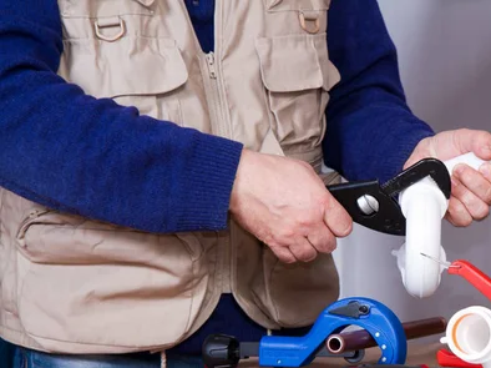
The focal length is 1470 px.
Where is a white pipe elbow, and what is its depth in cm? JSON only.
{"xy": [421, 238], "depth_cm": 145.8}
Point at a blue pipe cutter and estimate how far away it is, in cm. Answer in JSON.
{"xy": [314, 339], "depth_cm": 150.7}
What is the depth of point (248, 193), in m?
1.48
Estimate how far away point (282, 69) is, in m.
1.63
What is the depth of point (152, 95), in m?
1.55
